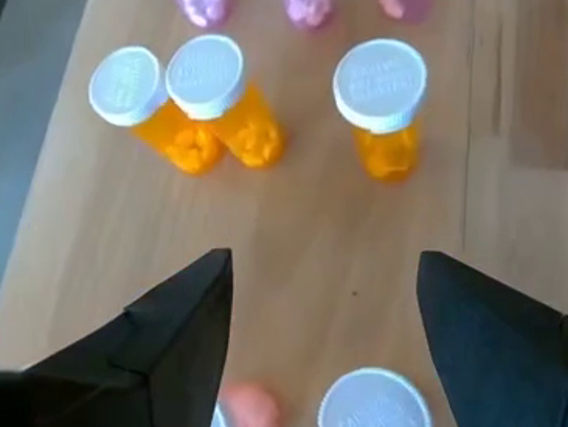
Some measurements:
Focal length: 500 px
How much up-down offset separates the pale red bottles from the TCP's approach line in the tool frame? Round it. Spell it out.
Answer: Three centimetres down
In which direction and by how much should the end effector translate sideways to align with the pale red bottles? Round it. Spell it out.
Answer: One centimetre right
